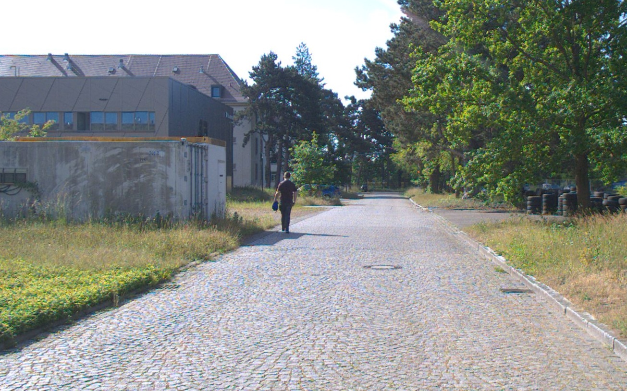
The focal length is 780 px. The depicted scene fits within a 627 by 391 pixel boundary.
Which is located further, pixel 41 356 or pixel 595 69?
pixel 595 69

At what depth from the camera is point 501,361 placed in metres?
6.85

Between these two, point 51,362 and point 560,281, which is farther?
point 560,281

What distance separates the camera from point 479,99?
83.1 ft

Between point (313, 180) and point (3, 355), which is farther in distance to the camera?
point (313, 180)

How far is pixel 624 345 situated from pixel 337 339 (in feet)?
9.14

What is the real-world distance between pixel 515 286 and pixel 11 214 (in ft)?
50.9

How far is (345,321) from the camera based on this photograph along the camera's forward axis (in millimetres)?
8831

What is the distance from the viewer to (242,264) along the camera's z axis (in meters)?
15.3

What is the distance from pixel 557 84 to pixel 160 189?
39.3 feet

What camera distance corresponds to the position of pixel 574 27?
822 inches

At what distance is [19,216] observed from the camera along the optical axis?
2238 centimetres

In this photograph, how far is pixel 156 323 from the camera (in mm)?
9085

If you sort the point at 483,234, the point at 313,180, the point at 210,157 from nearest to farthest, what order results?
the point at 483,234, the point at 210,157, the point at 313,180

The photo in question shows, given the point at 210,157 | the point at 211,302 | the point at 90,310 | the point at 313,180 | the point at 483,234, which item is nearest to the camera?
the point at 90,310

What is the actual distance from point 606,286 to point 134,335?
5848mm

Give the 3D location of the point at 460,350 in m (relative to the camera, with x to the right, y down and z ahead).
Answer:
(1.39, 1.40, 7.29)

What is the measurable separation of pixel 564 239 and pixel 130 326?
31.9 ft

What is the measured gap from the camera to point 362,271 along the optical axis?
13.8m

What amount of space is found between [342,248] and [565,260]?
6739 mm

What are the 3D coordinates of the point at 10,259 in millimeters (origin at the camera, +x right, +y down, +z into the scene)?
(-5361, 1074, 14270)

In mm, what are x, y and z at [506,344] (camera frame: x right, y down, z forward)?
(1888, 1392, 7512)

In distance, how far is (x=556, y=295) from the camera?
10234 mm
